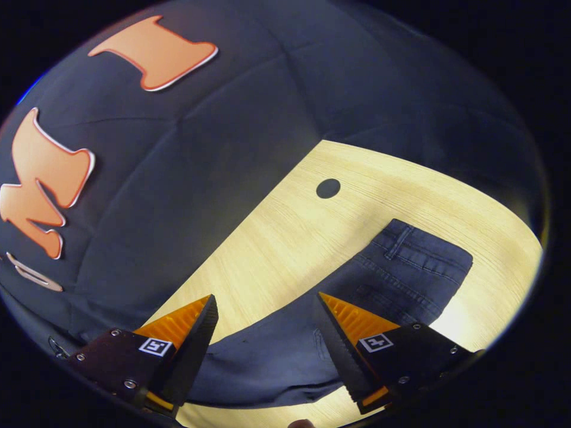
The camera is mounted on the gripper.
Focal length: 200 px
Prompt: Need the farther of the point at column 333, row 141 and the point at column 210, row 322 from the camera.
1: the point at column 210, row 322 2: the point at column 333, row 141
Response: 2

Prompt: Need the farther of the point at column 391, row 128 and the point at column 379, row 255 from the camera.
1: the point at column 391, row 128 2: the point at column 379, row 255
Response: 1

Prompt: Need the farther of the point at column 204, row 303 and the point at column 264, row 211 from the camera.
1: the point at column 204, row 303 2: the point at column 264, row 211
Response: 2

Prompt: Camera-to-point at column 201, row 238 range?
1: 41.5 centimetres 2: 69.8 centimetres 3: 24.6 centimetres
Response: 1

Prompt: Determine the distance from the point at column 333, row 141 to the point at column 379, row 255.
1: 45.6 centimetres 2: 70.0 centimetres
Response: 1

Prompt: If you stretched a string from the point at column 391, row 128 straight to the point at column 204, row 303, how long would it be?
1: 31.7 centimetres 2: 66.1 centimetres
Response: 2

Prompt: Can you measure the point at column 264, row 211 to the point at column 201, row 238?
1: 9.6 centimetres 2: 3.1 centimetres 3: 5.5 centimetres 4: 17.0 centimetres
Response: 4

